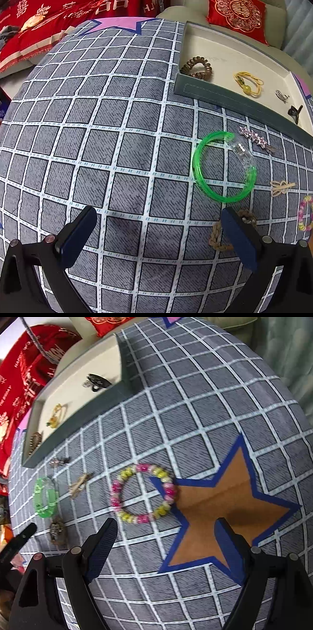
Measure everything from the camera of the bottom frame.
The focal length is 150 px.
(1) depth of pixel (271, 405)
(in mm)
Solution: 116
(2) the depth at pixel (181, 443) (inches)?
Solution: 5.8
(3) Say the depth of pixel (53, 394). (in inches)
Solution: 11.0
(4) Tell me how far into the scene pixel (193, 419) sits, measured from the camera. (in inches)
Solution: 5.8
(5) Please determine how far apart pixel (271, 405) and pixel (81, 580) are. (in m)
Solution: 0.218
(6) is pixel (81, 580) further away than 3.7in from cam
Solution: no
